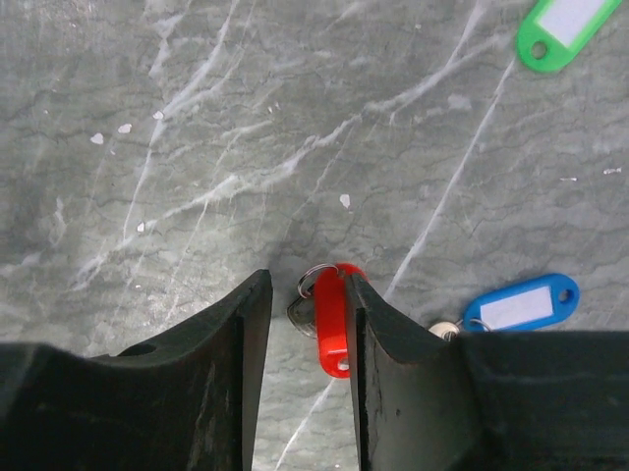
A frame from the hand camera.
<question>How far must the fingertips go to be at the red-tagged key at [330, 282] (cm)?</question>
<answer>0.7 cm</answer>
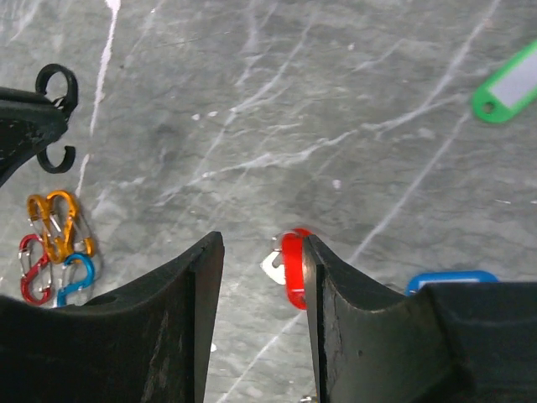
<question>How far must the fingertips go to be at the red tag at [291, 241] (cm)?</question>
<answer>4.4 cm</answer>
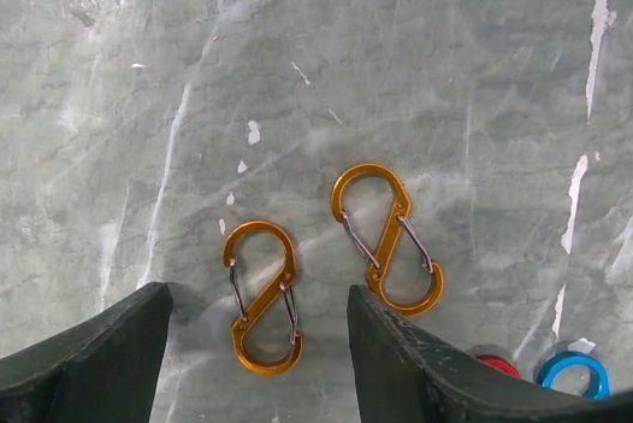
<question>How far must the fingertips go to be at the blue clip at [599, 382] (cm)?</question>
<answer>11.0 cm</answer>
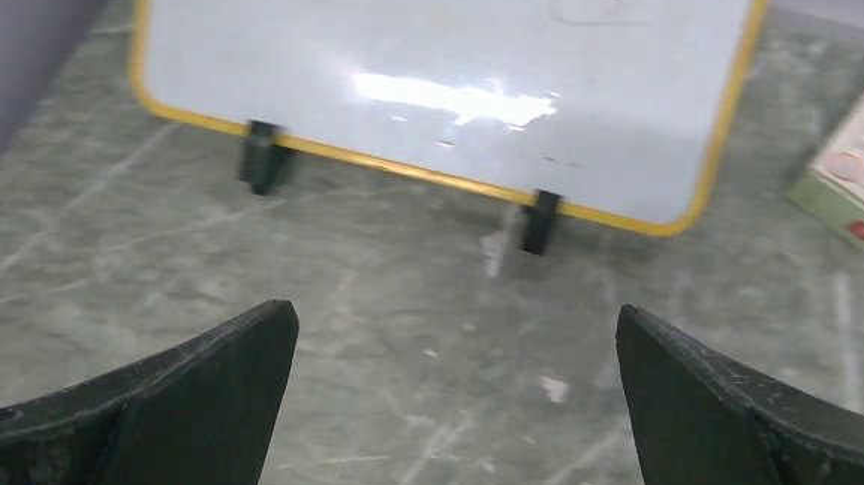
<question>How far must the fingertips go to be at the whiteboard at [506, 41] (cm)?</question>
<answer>17.9 cm</answer>
